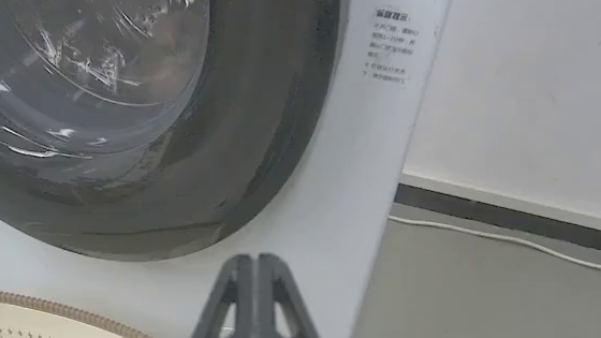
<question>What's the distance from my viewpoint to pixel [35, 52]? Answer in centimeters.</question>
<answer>48.5</answer>
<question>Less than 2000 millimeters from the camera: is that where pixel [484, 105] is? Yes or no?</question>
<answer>Yes</answer>
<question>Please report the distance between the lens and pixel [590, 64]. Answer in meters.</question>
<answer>0.856</answer>
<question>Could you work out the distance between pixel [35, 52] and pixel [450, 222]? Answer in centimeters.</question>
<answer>77.9</answer>
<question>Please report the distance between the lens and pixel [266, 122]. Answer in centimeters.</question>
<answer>37.1</answer>
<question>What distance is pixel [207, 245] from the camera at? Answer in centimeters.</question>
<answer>43.9</answer>
